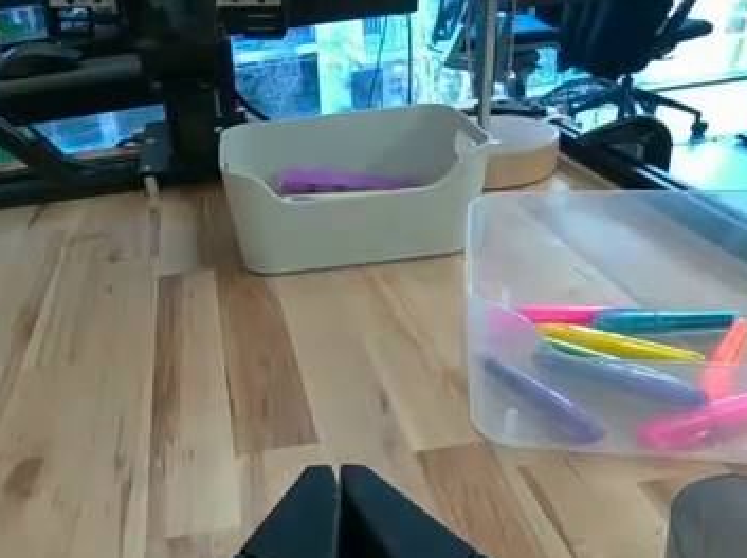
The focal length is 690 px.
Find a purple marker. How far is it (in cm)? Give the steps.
Location: (572, 425)
Edges: (481, 361), (595, 441)
Apparent size = √((595 - 481)² + (441 - 361)²) = 139 px
Physical size ≈ 6.6 cm
Depth = focal length × physical size / apparent size = 690 × 6.6 / 139 = 32.8 cm
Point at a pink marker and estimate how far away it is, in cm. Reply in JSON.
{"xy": [676, 434], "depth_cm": 31.3}
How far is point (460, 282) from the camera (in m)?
0.481
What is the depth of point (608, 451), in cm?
32.4
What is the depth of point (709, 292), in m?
0.437
